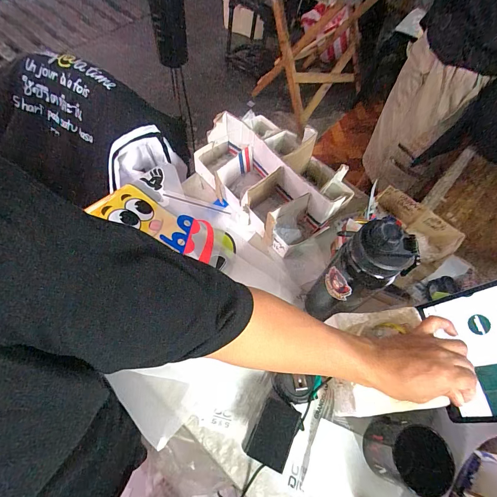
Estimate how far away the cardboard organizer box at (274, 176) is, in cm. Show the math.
Endpoints: (214, 119), (329, 224)
True size: about 33.4 cm
Apparent size = sqrt((329 - 214)^2 + (224 - 119)^2) = 156 px
Focal length: about 300 px
Distance = focal length * true size / apparent size = 300 * 33.4 / 156 = 64.2 cm
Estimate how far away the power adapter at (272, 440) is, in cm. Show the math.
Endpoints: (290, 404), (260, 463)
True size: about 10.0 cm
Apparent size = sqrt((290 - 260)^2 + (463 - 404)^2) = 66 px
Distance = focal length * true size / apparent size = 300 * 10.0 / 66 = 45.5 cm
